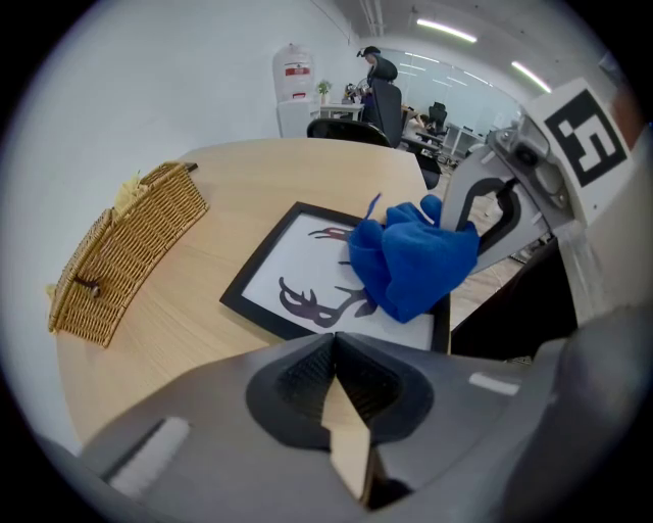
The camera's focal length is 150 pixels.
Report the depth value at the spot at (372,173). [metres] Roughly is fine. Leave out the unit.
0.28
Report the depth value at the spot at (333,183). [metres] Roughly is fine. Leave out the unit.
0.25
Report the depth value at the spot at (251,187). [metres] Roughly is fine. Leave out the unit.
0.25
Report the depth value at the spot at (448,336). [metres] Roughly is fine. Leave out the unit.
0.11
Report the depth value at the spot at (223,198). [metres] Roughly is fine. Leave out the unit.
0.24
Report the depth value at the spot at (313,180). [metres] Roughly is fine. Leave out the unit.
0.26
